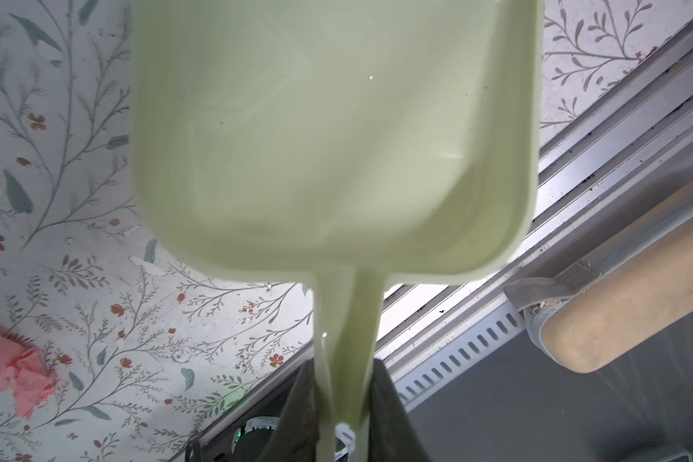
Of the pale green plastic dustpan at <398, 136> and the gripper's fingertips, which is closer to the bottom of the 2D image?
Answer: the gripper's fingertips
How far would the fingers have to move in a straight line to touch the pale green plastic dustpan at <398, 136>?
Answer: 8.7 centimeters
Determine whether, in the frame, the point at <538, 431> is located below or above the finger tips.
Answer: below
